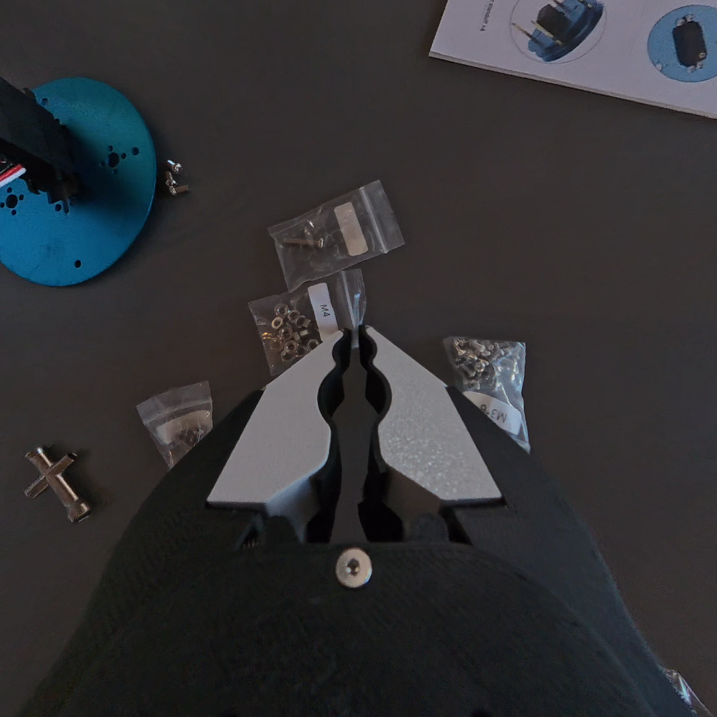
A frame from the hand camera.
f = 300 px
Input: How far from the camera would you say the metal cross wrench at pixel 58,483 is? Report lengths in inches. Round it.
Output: roughly 6 in
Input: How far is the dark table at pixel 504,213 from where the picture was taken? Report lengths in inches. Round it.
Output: roughly 6 in
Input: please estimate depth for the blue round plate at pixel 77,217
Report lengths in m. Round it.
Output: roughly 0.17 m
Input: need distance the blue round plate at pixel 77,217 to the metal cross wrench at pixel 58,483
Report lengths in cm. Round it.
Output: roughly 15 cm
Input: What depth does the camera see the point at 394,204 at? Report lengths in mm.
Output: roughly 158 mm
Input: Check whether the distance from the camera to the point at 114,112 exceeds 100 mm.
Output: yep
